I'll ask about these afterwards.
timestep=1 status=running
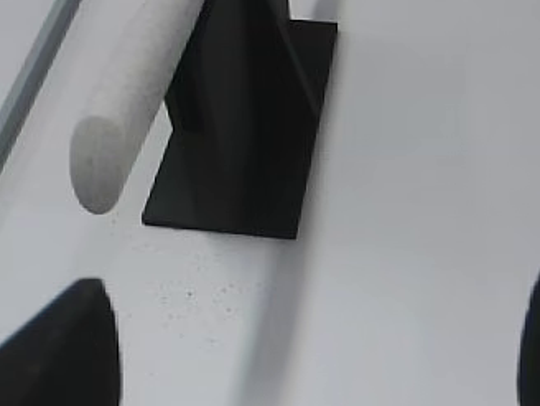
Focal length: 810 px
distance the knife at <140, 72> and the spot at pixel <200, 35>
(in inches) 2.2 inches
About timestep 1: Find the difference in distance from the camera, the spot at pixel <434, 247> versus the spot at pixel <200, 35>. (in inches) Roughly 2.8 inches farther from the camera.
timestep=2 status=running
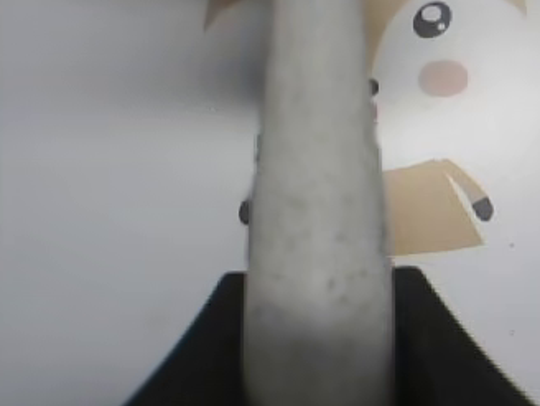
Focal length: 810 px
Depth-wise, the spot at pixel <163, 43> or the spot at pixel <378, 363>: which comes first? It looks like the spot at pixel <378, 363> is nearer.
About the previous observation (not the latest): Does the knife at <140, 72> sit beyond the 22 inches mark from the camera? no
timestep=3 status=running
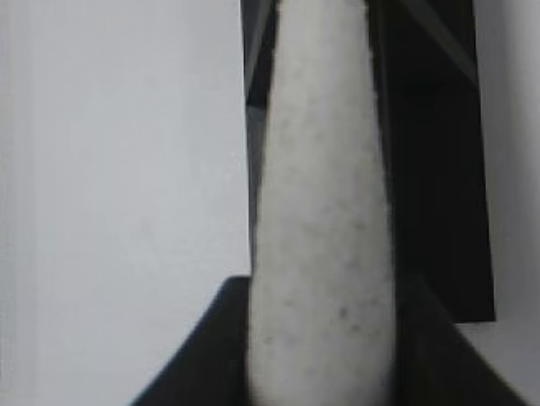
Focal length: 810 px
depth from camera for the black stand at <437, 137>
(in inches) The black stand at <437, 137> sits about 10.1 inches away.
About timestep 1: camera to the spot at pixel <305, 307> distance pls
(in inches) About 14.7 inches.
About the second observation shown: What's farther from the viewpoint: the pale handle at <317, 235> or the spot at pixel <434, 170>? The farther one is the spot at pixel <434, 170>.
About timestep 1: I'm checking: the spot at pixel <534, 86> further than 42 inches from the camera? no
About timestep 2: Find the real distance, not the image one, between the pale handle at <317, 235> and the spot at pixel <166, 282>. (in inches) It's about 5.3 inches.
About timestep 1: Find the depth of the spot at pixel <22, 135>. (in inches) The spot at pixel <22, 135> sits about 17.9 inches away.
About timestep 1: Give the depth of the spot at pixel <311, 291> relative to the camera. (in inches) Depth: 14.8 inches.
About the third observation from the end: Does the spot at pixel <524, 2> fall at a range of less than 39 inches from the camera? yes
